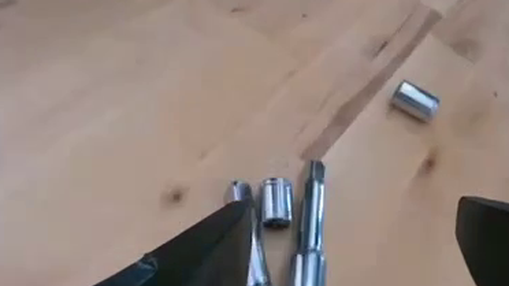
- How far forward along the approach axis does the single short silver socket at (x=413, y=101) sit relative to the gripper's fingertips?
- Roughly 16.4 cm.
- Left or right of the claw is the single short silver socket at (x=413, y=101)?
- I'm going with right.
